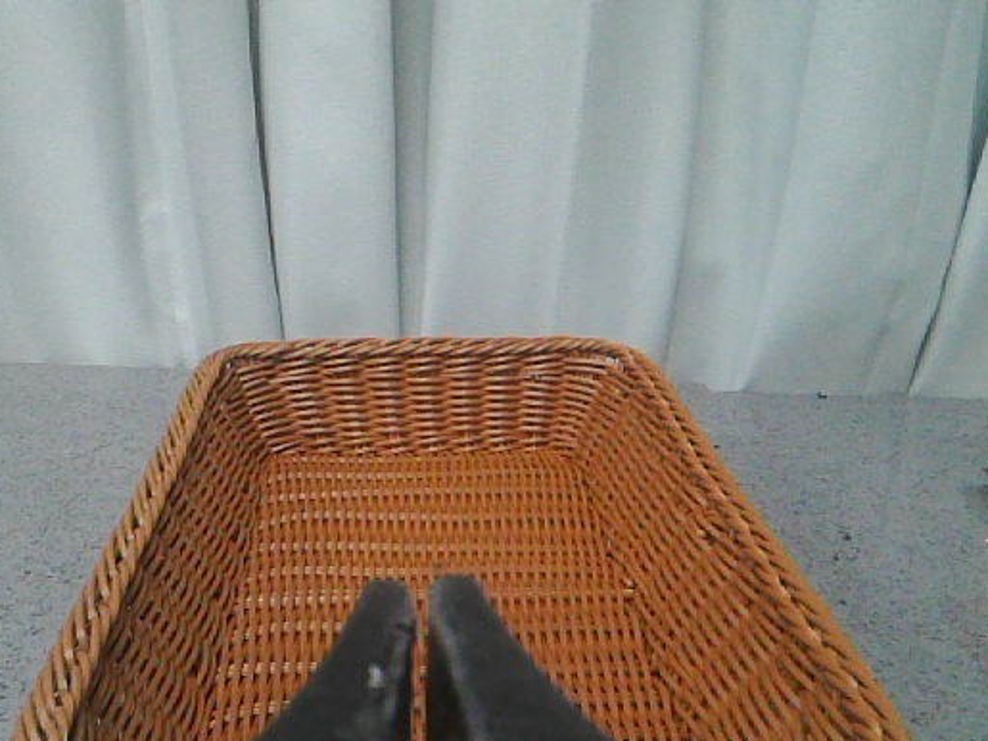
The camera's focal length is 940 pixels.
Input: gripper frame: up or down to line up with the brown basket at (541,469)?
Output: down
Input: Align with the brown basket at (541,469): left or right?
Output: right
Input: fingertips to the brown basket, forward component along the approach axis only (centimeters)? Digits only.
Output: 36.3
